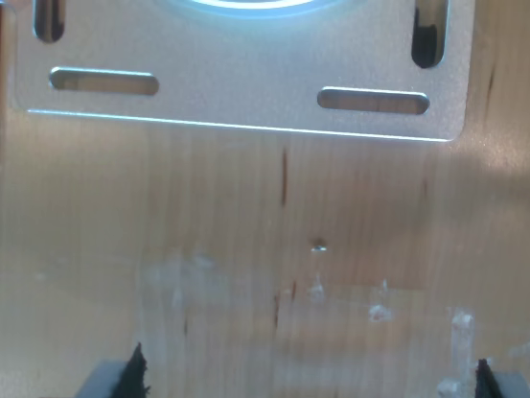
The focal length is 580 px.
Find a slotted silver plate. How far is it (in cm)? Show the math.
Location: (241, 78)
Edge pixels: (15, 70), (469, 70)
Apparent size = 469 − 15 = 454 px
Real size ≈ 12.9 cm
Depth = focal length × real size / apparent size = 580 × 12.9 / 454 = 16.5 cm
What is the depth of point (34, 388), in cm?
18.5
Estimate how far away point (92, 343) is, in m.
0.182
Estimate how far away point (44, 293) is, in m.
0.182
